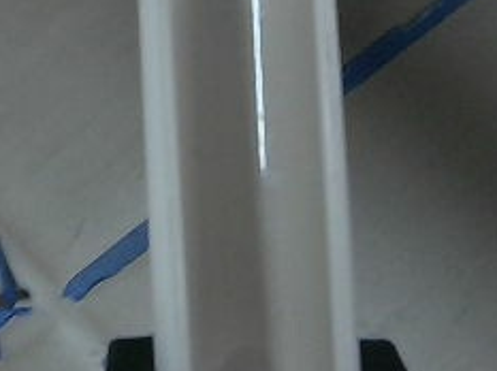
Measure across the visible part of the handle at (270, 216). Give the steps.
True span ≈ 3.0 cm
Edge pixels: (150, 222), (346, 213)
Span in the image = √((346 - 150)² + (222 - 213)²) = 196 px
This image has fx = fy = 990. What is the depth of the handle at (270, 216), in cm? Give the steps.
Depth = focal length × true span / span in the image = 990 × 3.0 / 196 = 15.2 cm
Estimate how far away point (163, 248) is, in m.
0.150
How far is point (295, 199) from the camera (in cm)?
15.1
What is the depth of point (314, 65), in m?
0.154
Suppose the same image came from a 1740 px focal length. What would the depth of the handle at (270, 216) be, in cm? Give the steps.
Depth = focal length × true span / span in the image = 1740 × 3.0 / 196 = 26.6 cm
